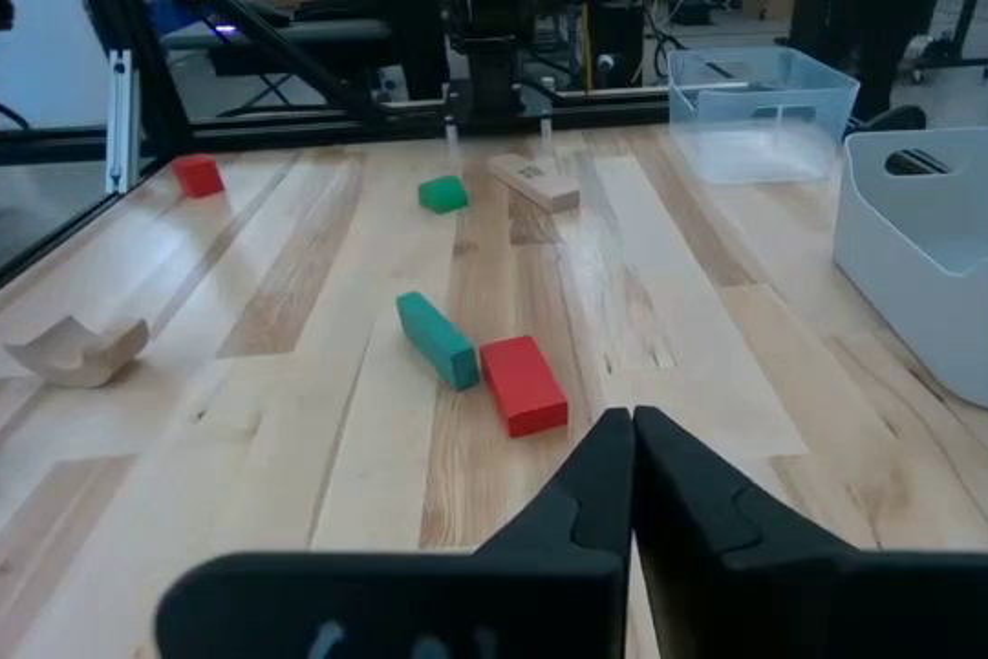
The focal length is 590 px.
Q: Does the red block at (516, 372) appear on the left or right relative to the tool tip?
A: left
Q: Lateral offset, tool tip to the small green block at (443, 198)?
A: left by 12.4 centimeters
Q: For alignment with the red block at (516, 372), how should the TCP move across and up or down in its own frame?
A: left by 4.0 centimeters, then down by 7.1 centimeters
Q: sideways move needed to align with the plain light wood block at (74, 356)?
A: left by 28.6 centimeters
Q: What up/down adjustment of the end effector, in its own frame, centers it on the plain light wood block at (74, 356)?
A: down by 6.9 centimeters
